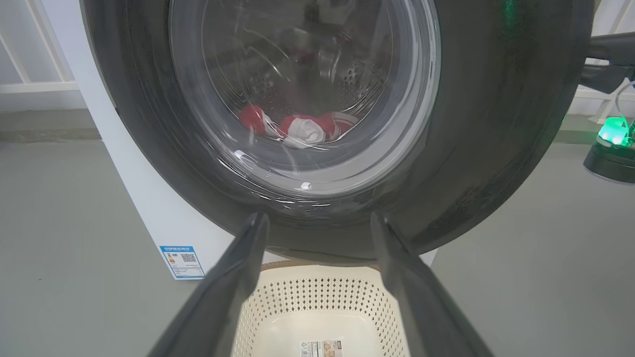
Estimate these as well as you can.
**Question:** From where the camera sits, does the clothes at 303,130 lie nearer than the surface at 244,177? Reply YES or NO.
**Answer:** NO

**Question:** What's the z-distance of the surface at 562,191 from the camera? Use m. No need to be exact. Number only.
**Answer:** 0.87

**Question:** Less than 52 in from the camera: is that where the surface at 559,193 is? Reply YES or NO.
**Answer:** YES

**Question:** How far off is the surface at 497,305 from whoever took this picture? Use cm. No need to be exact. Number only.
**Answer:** 55

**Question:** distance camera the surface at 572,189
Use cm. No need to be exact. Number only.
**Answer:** 88

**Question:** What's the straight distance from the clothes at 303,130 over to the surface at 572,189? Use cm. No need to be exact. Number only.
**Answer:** 103

